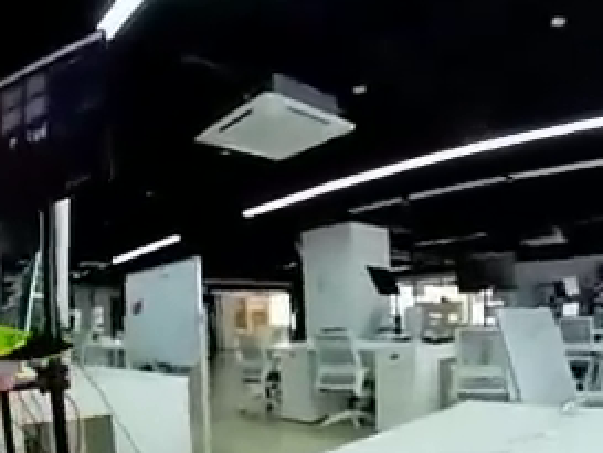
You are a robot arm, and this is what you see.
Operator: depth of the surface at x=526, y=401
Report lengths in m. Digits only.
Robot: 1.192
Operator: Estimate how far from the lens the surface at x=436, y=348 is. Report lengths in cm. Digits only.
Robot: 367.1
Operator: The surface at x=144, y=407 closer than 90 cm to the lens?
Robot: No
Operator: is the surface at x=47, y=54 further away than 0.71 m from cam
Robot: Yes
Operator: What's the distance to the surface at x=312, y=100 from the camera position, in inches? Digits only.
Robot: 131.3
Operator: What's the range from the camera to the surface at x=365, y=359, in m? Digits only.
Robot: 4.001
